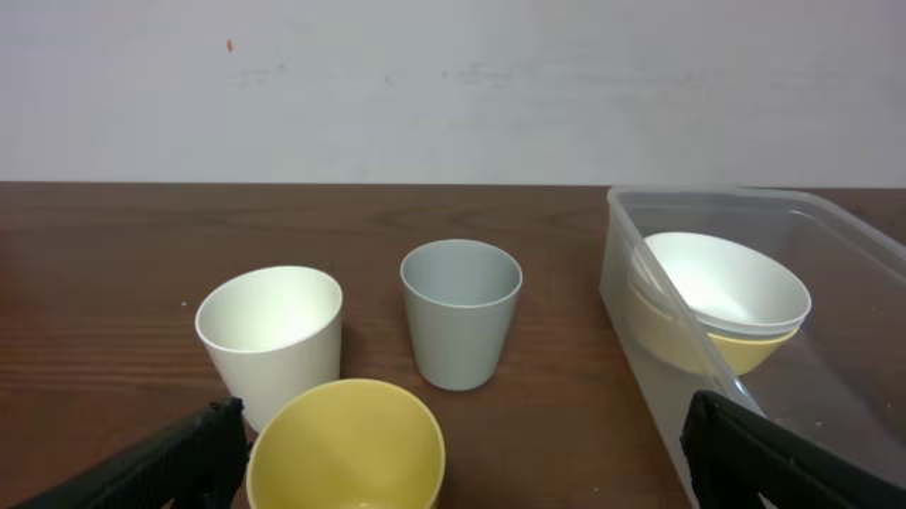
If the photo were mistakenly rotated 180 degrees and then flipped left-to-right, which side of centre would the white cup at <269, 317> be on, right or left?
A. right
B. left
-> B
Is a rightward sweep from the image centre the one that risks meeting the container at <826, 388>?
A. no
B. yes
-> B
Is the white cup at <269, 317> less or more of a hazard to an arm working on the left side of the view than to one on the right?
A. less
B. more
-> B
